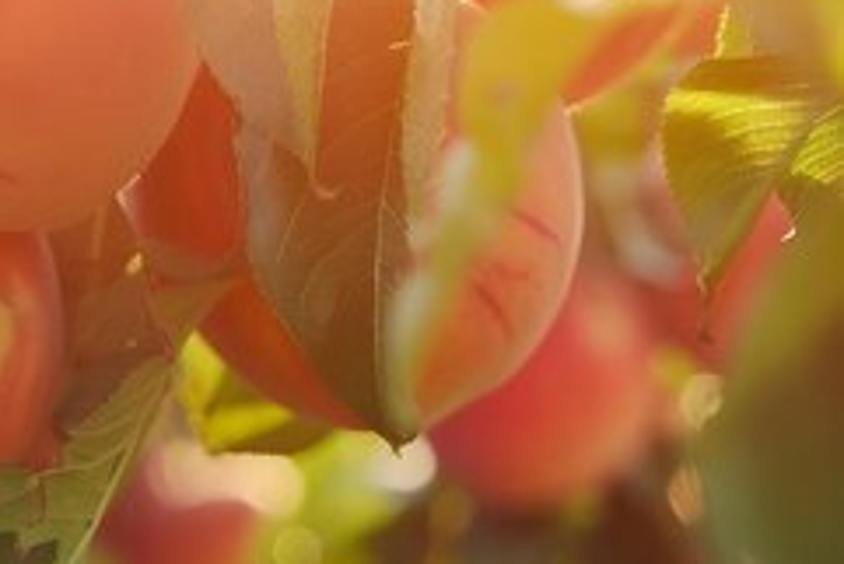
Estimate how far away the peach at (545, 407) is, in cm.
130.2
